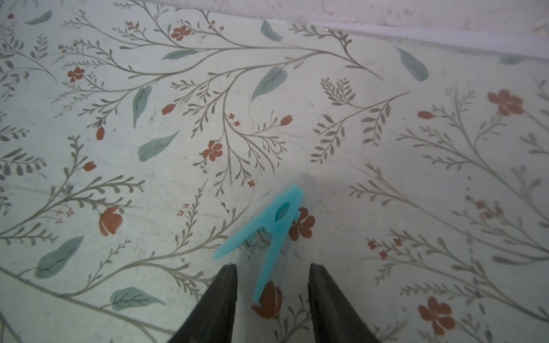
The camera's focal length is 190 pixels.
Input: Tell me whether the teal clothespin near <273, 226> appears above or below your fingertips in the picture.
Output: Above
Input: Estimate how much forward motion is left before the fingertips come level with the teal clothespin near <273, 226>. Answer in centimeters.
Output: 1.4
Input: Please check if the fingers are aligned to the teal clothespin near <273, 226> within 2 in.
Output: Yep
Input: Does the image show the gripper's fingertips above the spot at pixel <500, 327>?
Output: Yep
